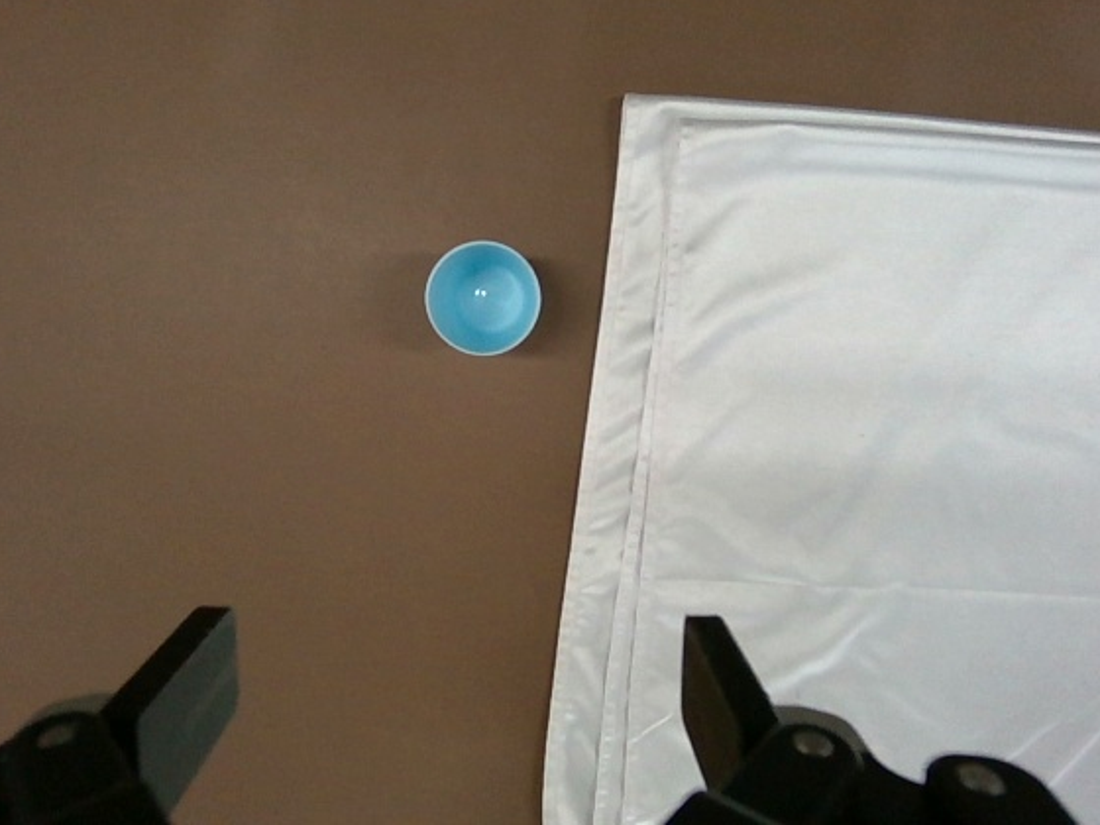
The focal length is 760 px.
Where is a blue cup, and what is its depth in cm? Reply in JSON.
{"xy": [482, 299], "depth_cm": 59.2}
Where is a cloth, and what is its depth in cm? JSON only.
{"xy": [896, 431], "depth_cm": 58.6}
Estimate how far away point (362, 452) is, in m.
0.605
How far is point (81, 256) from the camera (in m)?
0.602
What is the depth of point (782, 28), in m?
0.572
